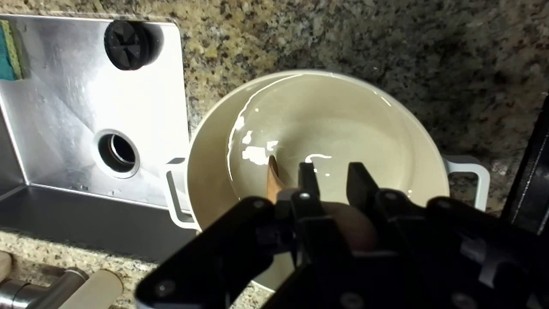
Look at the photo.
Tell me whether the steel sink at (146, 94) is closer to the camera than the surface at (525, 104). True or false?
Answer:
false
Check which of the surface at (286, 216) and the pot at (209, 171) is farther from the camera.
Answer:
the pot at (209, 171)
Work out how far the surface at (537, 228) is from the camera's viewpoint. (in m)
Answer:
0.307 m
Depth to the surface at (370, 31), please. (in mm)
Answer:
323 mm
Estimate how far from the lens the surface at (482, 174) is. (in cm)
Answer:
25.2 cm
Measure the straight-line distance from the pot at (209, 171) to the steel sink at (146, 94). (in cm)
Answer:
32.1 cm
